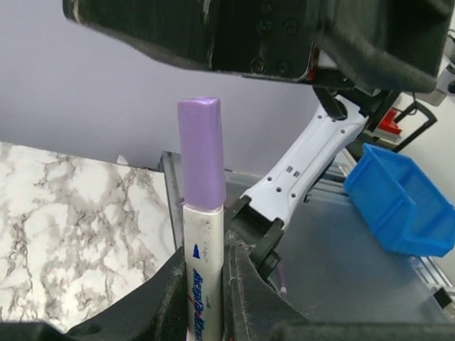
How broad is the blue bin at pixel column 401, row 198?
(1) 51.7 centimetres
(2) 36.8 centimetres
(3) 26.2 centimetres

3

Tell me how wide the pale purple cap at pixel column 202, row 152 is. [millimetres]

12 millimetres

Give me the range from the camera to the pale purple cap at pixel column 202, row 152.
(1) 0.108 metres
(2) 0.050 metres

1

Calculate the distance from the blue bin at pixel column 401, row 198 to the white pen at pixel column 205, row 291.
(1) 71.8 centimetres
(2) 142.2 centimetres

1

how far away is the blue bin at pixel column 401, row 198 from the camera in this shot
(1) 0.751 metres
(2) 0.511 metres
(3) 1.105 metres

1

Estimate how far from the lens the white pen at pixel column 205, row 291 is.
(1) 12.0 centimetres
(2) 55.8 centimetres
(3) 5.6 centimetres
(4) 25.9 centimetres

1

